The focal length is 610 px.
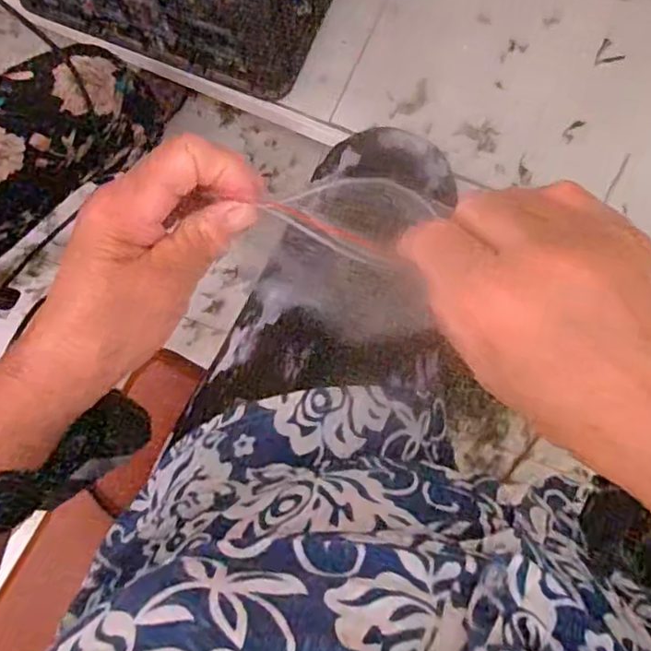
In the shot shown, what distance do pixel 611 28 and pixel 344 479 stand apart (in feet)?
2.466

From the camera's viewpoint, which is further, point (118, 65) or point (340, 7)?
point (340, 7)

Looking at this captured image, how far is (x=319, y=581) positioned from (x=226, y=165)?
17.5 cm

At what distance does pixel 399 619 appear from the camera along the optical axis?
0.264 m

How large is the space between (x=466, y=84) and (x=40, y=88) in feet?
1.766

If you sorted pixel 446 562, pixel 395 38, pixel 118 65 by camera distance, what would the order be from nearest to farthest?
pixel 446 562 → pixel 118 65 → pixel 395 38

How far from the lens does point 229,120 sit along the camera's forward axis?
0.966 m

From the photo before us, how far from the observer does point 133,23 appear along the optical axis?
764 millimetres

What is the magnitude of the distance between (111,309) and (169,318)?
25 millimetres

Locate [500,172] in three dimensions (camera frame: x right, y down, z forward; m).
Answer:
(0.230, -0.207, 0.779)

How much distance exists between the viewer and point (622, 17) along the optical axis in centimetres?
78.3

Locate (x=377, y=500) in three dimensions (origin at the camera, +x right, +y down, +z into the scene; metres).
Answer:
(0.028, 0.090, 0.356)

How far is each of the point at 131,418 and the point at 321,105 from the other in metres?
0.597

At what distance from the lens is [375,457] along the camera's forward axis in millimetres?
407

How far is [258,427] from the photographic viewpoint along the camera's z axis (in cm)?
40.5

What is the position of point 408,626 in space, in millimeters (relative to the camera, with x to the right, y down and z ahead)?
(32, 112, 264)

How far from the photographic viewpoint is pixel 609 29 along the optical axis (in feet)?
2.558

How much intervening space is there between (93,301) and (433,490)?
0.734 ft

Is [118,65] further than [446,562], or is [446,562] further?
[118,65]

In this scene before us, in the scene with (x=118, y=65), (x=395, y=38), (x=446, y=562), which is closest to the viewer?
(x=446, y=562)

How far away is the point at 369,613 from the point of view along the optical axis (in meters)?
0.260

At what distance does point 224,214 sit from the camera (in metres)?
0.266
